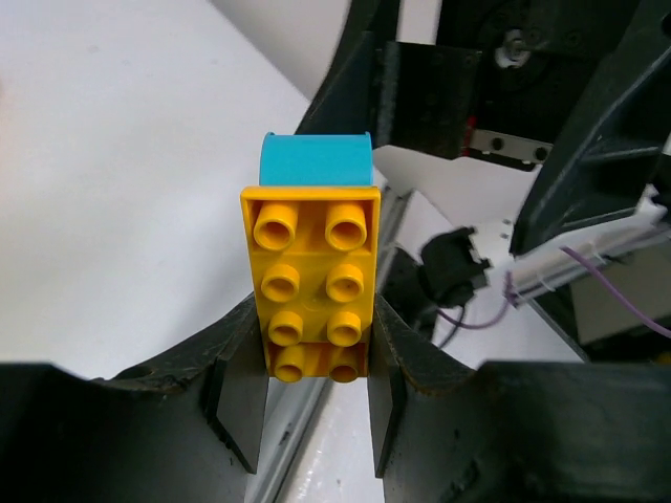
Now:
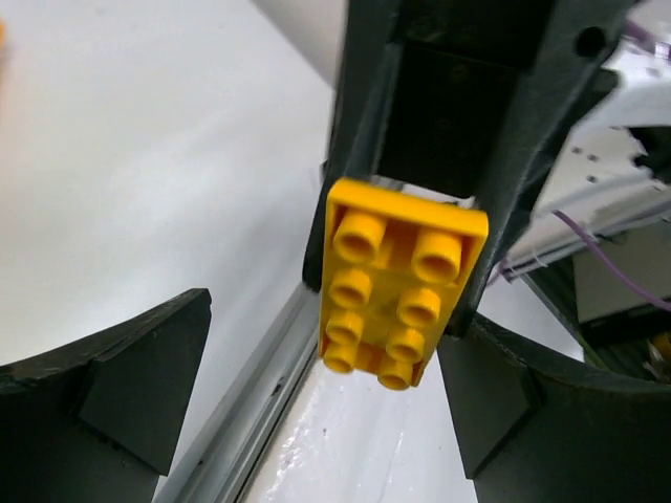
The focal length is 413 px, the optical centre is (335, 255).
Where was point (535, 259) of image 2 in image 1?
[541, 283]
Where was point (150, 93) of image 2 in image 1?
[143, 128]
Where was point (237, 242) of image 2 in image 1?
[237, 279]
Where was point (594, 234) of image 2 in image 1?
[601, 255]
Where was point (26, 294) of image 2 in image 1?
[7, 345]
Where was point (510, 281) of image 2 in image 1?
[516, 307]
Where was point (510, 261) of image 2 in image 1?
[515, 286]
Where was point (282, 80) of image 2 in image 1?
[277, 112]
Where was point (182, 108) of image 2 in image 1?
[177, 142]
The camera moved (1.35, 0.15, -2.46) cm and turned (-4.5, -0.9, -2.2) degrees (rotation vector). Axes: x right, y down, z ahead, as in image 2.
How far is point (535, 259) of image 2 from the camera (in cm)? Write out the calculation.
Same point in image 1: (541, 283)
Lens distortion: small
With the camera's turn undone = (541, 283) rotated by (4.5, 0.9, 2.2) degrees = (548, 259)
Disparity in x = 548 - 535 = 13 px
Pixels from centre = 548 - 335 = 213 px
Depth = (focal length * move right - pixels from centre * move ahead) / disparity = (413 * 1.35 - 213 * (-2.46)) / 13 = (557.55 - (-523.98)) / 13 = 1081.53 / 13 = 83.2 cm
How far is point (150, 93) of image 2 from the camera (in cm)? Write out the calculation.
Same point in image 1: (143, 128)
Lens distortion: small
With the camera's turn undone = (143, 128) rotated by (4.5, 0.9, 2.2) degrees = (151, 85)
Disparity in y = 85 - 93 = -8 px, too small to triangulate
Estimated depth ~ 48.8 cm
